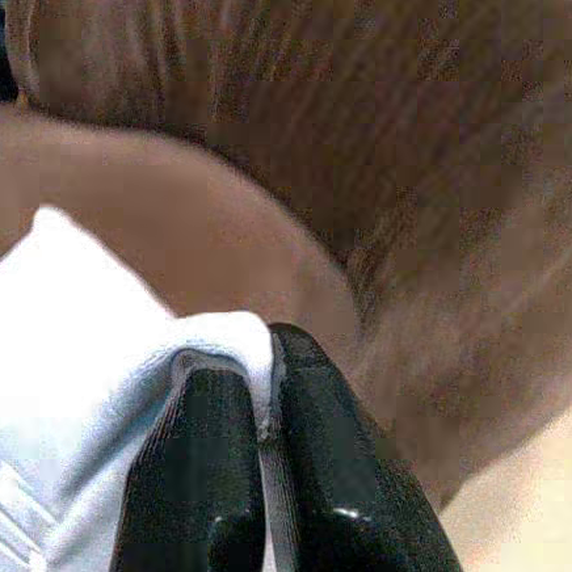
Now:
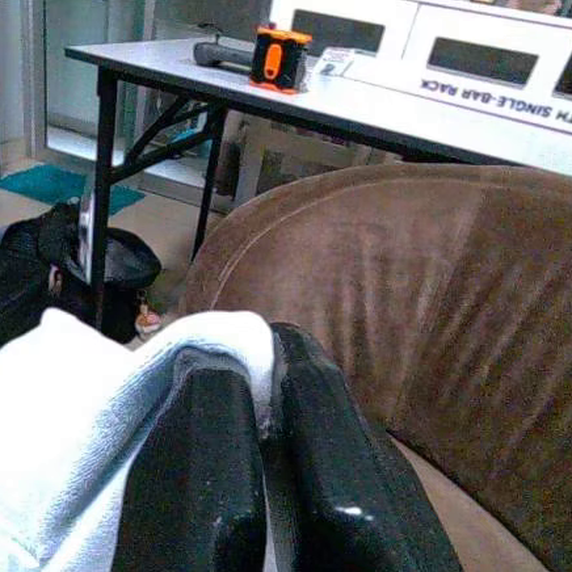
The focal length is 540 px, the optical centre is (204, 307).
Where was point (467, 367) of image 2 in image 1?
[258, 74]
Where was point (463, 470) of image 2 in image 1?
[257, 168]
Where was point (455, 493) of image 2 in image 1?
[250, 188]
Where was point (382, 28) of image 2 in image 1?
out of view
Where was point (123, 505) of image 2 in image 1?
on the gripper
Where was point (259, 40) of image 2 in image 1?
out of view
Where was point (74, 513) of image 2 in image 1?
moved
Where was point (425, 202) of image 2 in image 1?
out of view
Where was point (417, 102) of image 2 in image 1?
out of view
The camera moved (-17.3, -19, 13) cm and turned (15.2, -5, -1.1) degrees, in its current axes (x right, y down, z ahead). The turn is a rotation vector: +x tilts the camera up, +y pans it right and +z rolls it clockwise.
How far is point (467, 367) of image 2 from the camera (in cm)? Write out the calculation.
In image 1: (258, 74)
Lens distortion: small
Corrected for the turn = (258, 74) rotated by (-15.2, 5, 1.1) degrees = (304, 229)
Parallax in x = 304 - 467 = -163 px
Pixels from centre = 304 - 204 = 100 px
Depth = (focal length · move right - pixels from centre · move ahead) / parallax = (540 · (-17.3) - 100 · 13) / (-163) = (-9342 - 1300) / (-163) = -10642 / (-163) = 65.3 cm
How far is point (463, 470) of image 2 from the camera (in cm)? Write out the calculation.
In image 1: (257, 168)
Lens distortion: small
Corrected for the turn = (257, 168) rotated by (-15.2, 5, 1.1) degrees = (304, 315)
Parallax in x = 304 - 463 = -159 px
Pixels from centre = 304 - 204 = 100 px
Depth = (focal length · move right - pixels from centre · move ahead) / parallax = (540 · (-17.3) - 100 · 13) / (-159) = (-9342 - 1300) / (-159) = -10642 / (-159) = 66.9 cm
